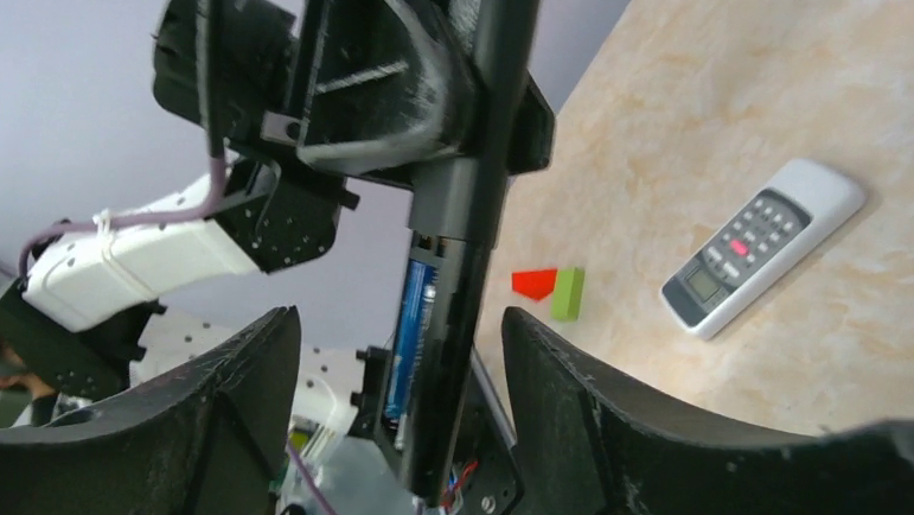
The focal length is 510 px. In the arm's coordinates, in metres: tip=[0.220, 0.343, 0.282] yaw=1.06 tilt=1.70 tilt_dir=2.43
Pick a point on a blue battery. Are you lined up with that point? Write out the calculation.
Blue battery: pixel (415, 336)
Where the gripper would land if lowered straight down: below the picture
Gap right in the picture: about 0.012 m
Gap up in the picture: about -0.019 m, ignoring height (the point only appears above the landing spot because of the viewpoint)
Picture right, in the arm's axes = (cos(yaw), sin(yaw)) = (cos(1.06), sin(1.06)) = (0.489, 0.872)
Picture up, in the arm's axes = (-sin(yaw), cos(yaw)) = (-0.872, 0.489)
Move = gap right * picture right + gap up * picture up = 0.012 * (0.489, 0.872) + (-0.019) * (-0.872, 0.489) = (0.022, 0.001) m
Target = tip + move = (0.220, 0.343) + (0.022, 0.001) = (0.242, 0.344) m
Distance to move = sqrt(0.022^2 + 0.001^2) = 0.022 m
Lined up (within 0.02 m)? 0.022 >= 0.02, so no
